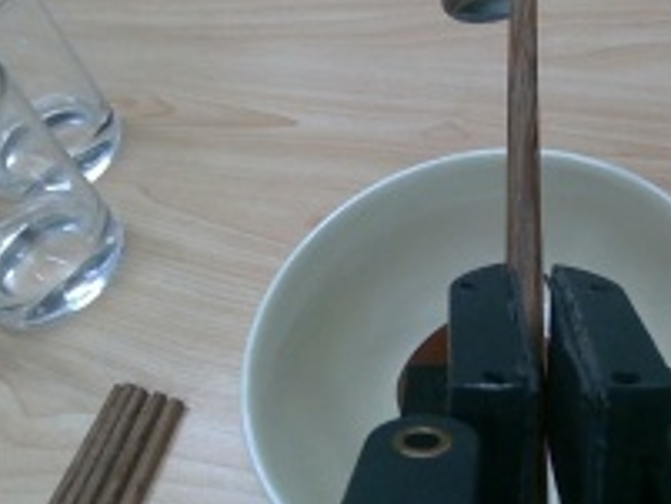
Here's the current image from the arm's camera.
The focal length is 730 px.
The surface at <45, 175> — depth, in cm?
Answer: 28.7cm or so.
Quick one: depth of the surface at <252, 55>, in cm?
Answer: The camera is 39.1cm from the surface at <252, 55>.
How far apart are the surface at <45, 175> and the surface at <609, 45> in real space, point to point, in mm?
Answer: They're about 237mm apart.
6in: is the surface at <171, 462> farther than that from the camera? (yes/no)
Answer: yes
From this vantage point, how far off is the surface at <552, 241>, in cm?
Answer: Looks like 20.8cm.
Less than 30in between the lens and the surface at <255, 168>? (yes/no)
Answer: yes
